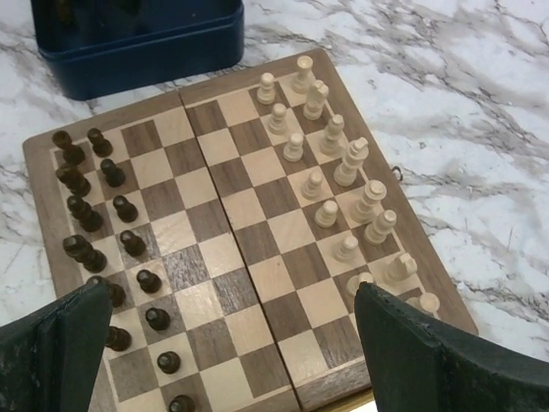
### How far forward must the end effector still travel before its fingertips draw even with the board at x=256, y=299?
about 3.6 in

### Find the left/right offset of the blue box at x=128, y=48 relative to the tips of the gripper.
3.7 in to the left

### By how much should the gripper move forward to bring its tips level with the blue box at x=128, y=48?
about 11.0 in

